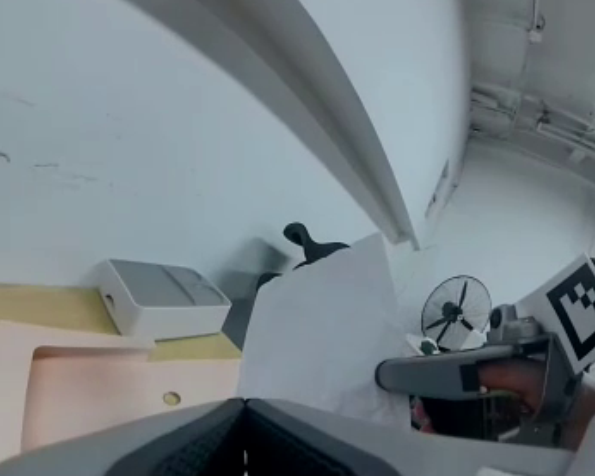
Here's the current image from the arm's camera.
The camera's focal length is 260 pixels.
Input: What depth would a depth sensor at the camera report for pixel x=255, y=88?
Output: It's roughly 683 millimeters from the lens.
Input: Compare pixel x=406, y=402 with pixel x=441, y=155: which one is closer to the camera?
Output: It's pixel x=406, y=402.
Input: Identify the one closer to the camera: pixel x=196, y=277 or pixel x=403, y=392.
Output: Should be pixel x=403, y=392.
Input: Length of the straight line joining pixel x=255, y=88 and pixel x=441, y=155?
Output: About 2120 millimeters, straight-line.
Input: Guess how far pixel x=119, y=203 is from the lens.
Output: I'd say 496 millimeters.
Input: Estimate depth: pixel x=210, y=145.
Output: Maybe 638 millimeters.
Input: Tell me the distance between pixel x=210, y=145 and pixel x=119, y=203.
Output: Looks like 274 millimeters.
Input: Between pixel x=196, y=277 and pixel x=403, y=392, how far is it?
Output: My estimate is 610 millimeters.
